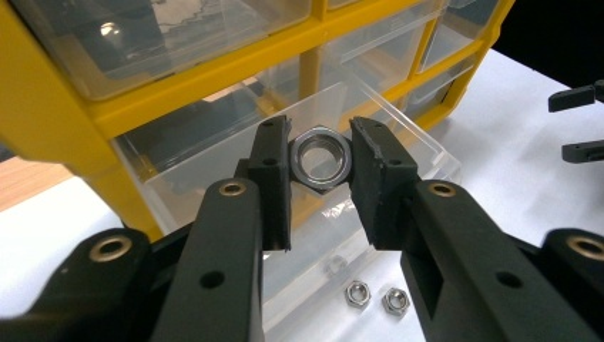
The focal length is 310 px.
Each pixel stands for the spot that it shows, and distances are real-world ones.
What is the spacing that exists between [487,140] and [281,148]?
41.1 centimetres

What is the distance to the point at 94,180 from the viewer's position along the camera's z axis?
0.429ft

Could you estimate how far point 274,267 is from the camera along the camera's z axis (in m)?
0.303

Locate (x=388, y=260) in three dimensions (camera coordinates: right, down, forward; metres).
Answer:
(0.087, 0.090, 0.311)

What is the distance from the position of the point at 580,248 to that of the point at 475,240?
0.076 feet

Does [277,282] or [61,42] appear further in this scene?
[277,282]

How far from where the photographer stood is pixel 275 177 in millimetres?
86

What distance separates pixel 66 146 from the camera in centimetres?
11.2

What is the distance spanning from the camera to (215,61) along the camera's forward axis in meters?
0.143

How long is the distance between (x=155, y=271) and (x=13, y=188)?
1.408 ft

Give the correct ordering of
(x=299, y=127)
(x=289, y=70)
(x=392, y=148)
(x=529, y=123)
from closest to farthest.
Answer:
(x=392, y=148)
(x=299, y=127)
(x=289, y=70)
(x=529, y=123)

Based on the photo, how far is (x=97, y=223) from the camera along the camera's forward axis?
32.3 centimetres

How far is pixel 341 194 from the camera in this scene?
35.3 centimetres

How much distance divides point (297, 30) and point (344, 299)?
23.5 centimetres

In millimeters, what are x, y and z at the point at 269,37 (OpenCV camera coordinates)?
(-16, -67, 156)

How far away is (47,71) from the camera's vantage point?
9.4 cm

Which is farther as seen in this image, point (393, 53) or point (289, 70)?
point (393, 53)
